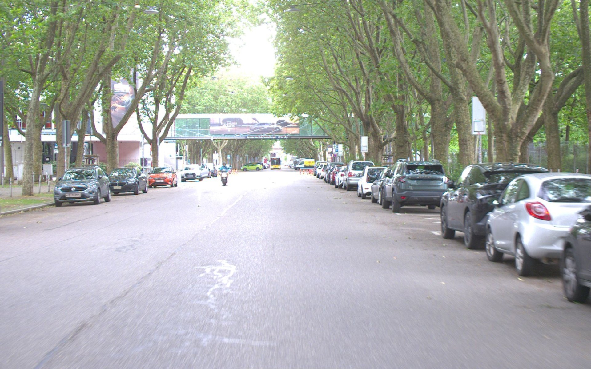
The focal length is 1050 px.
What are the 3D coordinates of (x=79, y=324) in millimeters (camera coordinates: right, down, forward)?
(-2072, 1382, 10201)

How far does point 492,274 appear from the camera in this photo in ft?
52.2

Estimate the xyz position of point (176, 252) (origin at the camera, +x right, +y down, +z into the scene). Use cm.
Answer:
(-204, 124, 1837)

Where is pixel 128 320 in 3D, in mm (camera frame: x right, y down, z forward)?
(-1637, 1382, 10483)

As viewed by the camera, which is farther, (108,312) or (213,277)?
(213,277)

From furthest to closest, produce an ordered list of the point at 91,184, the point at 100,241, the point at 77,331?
the point at 91,184, the point at 100,241, the point at 77,331

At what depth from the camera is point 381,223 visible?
27.8 m

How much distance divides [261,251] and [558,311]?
26.1ft

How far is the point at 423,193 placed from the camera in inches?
1284

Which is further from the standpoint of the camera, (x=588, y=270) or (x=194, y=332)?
(x=588, y=270)

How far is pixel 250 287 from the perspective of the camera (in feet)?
43.9

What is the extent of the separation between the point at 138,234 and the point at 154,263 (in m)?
6.94

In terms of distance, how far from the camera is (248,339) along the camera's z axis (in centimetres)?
945

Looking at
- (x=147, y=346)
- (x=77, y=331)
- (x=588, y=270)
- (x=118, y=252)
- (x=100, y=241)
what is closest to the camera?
(x=147, y=346)

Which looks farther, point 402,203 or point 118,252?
point 402,203

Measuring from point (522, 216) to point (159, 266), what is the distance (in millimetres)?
5516

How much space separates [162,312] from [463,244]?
36.7 feet

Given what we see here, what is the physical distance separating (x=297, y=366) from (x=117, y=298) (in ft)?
14.4

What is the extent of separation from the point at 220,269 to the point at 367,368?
302 inches

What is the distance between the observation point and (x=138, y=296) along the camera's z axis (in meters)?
12.3

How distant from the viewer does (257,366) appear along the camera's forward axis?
26.8ft

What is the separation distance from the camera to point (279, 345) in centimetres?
909

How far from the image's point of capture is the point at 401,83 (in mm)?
56344
